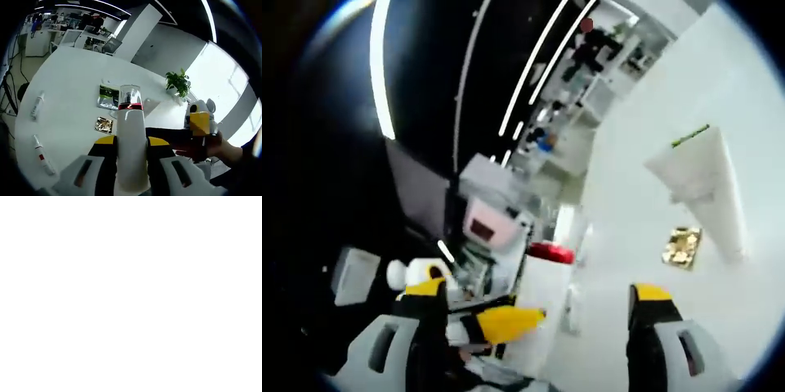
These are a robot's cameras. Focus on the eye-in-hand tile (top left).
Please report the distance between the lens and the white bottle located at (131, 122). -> Estimated at 10.2 cm.
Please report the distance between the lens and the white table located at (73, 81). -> Estimated at 36.4 cm.
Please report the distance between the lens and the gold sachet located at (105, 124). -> Estimated at 30.7 cm.
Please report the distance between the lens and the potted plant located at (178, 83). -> Estimated at 91.8 cm.
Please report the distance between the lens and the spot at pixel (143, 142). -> Estimated at 9.3 cm.
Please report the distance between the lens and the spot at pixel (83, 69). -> Estimated at 47.5 cm.
